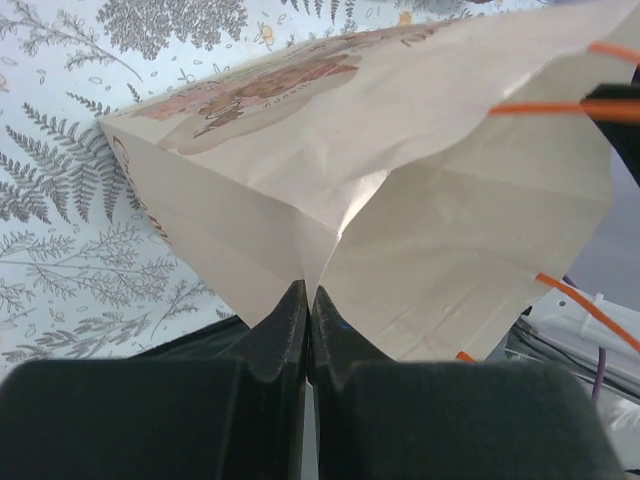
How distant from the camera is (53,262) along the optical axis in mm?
308

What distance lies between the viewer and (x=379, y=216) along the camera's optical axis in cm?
26.1

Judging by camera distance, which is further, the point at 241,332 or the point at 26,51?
the point at 241,332

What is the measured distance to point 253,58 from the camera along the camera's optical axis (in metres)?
0.353

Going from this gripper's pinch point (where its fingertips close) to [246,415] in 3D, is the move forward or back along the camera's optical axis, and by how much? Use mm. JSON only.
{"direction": "back", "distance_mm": 111}

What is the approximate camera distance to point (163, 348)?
38.1 centimetres

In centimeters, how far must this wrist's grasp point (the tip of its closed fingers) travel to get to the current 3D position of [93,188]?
24.4

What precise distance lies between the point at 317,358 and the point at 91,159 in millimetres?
297

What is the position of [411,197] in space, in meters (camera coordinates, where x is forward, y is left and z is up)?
(0.267, -0.068, 0.031)

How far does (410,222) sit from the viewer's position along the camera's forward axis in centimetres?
26.3

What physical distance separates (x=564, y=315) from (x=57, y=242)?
0.533m

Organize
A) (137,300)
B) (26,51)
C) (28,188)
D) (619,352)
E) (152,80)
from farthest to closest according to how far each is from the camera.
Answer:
(619,352)
(137,300)
(152,80)
(28,188)
(26,51)

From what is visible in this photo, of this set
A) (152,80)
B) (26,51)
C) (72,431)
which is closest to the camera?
(72,431)

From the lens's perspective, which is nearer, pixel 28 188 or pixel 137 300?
pixel 28 188

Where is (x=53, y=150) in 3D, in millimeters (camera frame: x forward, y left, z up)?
(288, 192, 69)

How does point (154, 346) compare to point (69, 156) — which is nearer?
point (69, 156)

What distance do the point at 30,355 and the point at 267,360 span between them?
0.333 m

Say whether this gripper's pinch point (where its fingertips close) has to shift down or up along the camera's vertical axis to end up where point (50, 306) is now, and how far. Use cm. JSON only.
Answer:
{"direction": "down", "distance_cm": 3.3}

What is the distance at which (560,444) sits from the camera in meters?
0.029

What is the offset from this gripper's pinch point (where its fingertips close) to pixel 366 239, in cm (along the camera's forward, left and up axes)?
(10.7, -3.7, 2.1)

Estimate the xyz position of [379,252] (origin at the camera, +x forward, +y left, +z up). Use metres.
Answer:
(0.256, -0.044, -0.006)

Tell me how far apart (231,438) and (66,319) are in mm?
356

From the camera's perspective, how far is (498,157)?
0.244m

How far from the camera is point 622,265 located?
663 millimetres

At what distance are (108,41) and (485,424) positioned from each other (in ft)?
1.145

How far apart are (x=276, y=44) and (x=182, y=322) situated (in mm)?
281

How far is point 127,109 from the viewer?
0.982 ft
